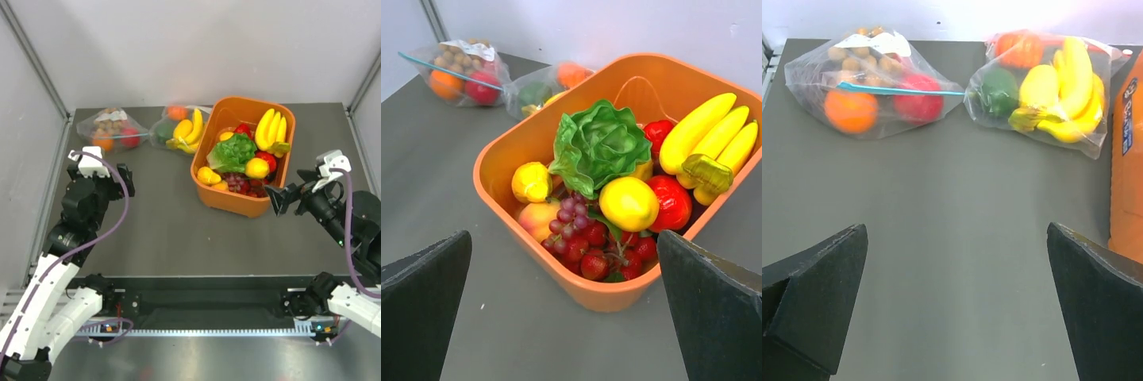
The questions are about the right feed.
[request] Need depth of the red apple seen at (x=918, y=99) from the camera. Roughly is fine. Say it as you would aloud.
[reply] Forty-four centimetres.
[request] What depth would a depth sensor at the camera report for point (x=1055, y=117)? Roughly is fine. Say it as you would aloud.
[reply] Forty-five centimetres.
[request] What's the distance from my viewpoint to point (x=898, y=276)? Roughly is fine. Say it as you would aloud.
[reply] Thirty-nine centimetres.
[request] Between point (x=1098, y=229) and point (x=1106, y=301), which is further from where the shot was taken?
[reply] Point (x=1098, y=229).
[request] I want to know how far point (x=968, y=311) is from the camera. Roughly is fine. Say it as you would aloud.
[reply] Thirty-seven centimetres.
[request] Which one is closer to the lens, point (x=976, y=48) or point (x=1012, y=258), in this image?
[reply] Point (x=1012, y=258).
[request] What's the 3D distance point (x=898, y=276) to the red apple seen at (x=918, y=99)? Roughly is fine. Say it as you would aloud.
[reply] Twenty-five centimetres.
